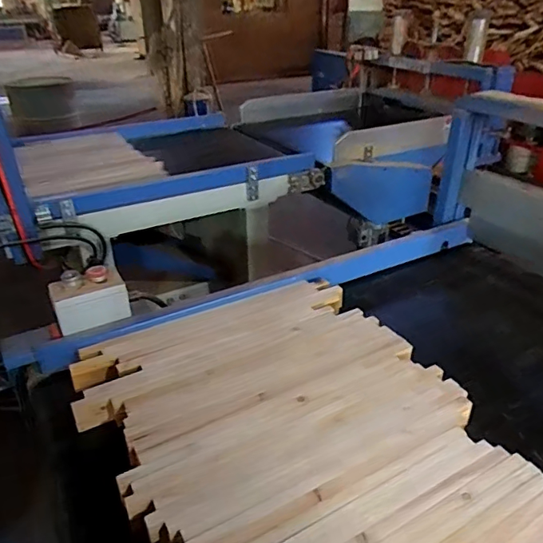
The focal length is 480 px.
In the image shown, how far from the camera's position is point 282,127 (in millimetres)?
2606

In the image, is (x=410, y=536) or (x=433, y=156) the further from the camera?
(x=433, y=156)

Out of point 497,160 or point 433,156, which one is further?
point 497,160

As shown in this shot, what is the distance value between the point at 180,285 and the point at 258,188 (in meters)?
0.63

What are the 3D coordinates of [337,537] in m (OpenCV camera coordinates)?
(0.077, 0.309, 0.559)

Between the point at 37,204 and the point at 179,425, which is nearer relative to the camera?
the point at 179,425

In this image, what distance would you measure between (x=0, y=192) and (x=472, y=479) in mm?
1293

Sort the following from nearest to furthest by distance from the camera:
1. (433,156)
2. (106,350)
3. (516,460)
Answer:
(516,460) → (106,350) → (433,156)

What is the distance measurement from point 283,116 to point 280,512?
7.399 feet

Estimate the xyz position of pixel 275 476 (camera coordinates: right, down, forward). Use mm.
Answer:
(6, 267, 627)

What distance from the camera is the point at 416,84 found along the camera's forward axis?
8.642 ft

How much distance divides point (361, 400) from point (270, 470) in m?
0.19

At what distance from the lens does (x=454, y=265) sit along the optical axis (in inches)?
46.39

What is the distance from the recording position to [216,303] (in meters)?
0.97

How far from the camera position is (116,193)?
152.5cm

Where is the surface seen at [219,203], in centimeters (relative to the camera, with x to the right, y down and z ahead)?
(-18.3, -23.9, 168.5)

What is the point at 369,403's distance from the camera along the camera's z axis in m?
0.74

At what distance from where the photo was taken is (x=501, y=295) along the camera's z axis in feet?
3.51

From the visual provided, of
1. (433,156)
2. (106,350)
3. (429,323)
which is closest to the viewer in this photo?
(106,350)

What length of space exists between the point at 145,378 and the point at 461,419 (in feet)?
1.63

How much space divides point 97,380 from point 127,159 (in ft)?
3.99

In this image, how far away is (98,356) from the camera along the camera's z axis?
32.73 inches

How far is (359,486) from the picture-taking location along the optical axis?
61.7 centimetres
